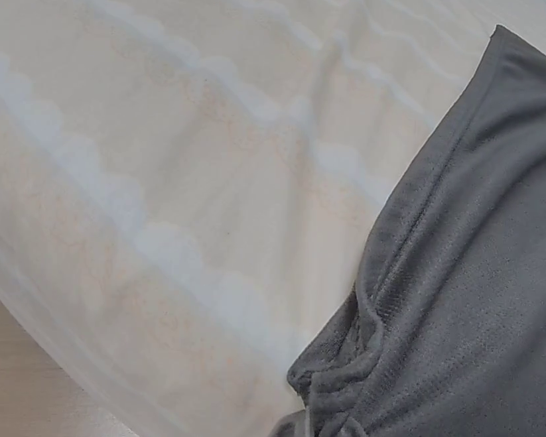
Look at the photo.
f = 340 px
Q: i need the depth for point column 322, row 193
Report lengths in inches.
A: Approx. 5.2 in
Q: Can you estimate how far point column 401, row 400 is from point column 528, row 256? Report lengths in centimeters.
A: Approx. 9.6 cm
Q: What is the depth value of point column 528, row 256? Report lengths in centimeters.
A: Approx. 13.3 cm
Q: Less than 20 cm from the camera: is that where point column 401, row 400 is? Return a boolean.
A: True
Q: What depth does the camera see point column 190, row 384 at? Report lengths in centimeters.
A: Approx. 10.7 cm
